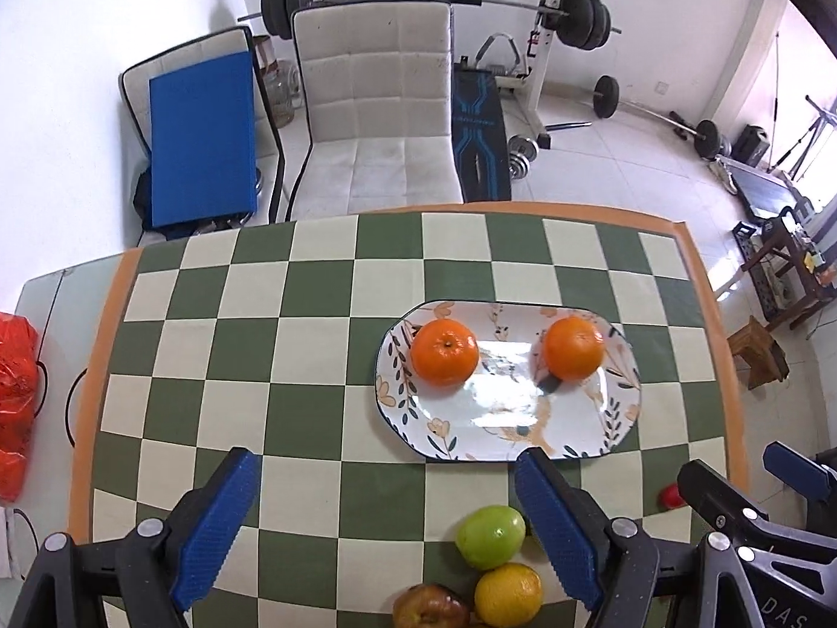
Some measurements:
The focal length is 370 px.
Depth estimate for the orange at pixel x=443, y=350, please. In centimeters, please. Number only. 31.9
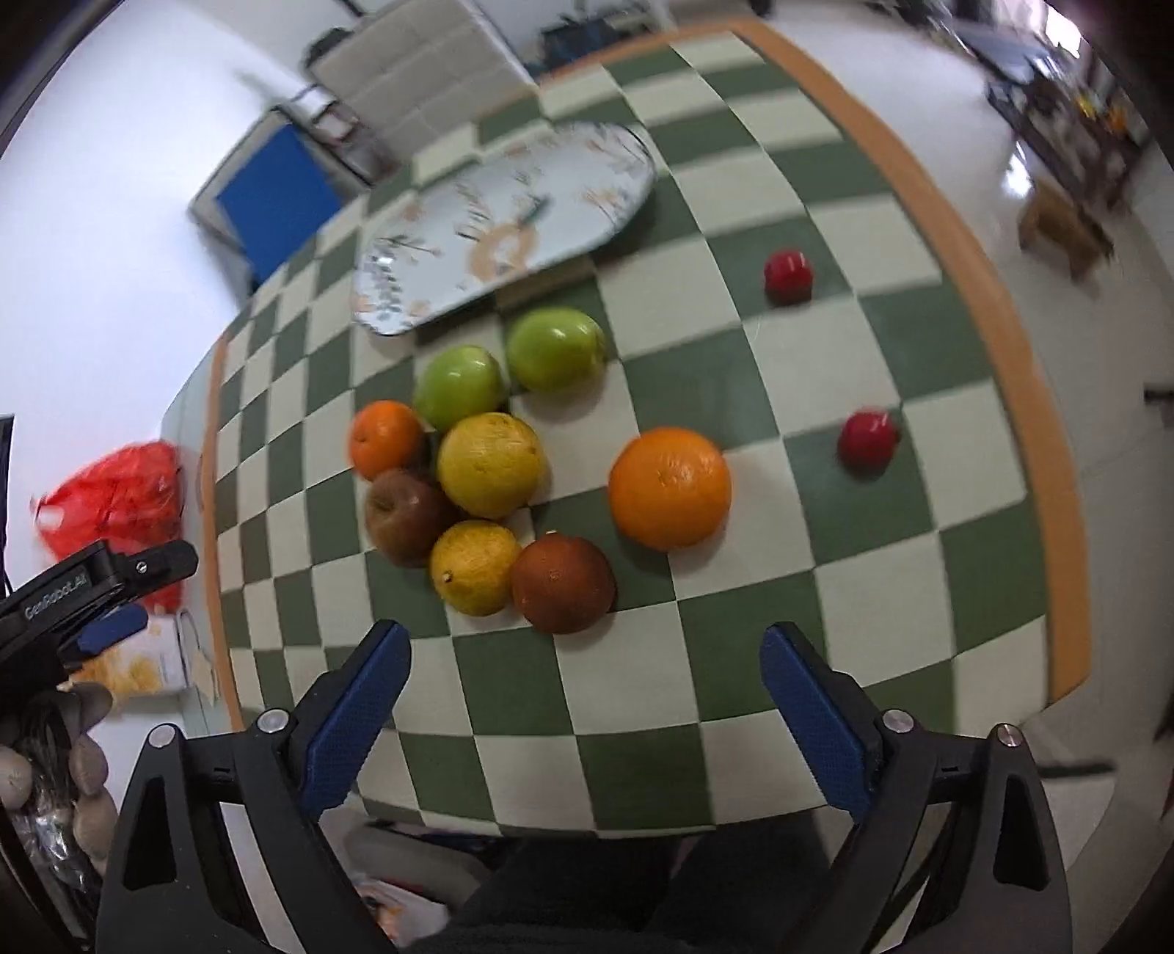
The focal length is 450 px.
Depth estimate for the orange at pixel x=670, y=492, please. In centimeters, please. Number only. 20.7
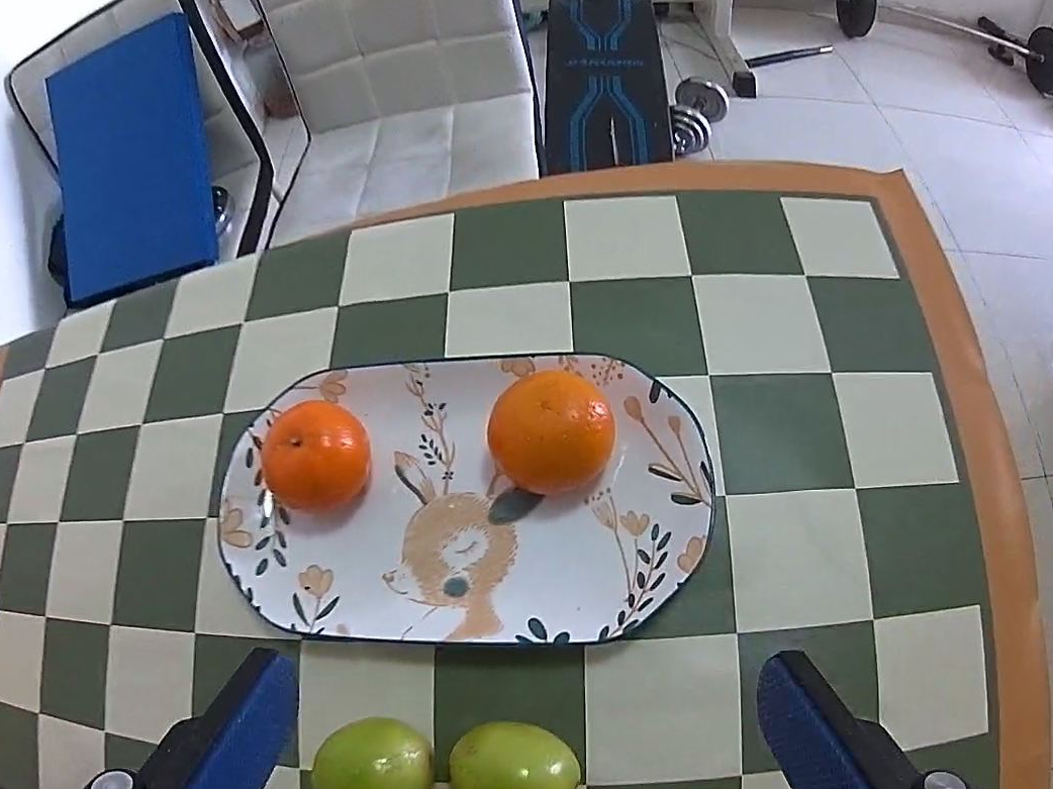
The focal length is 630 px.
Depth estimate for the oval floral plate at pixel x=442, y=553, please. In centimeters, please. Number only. 33.5
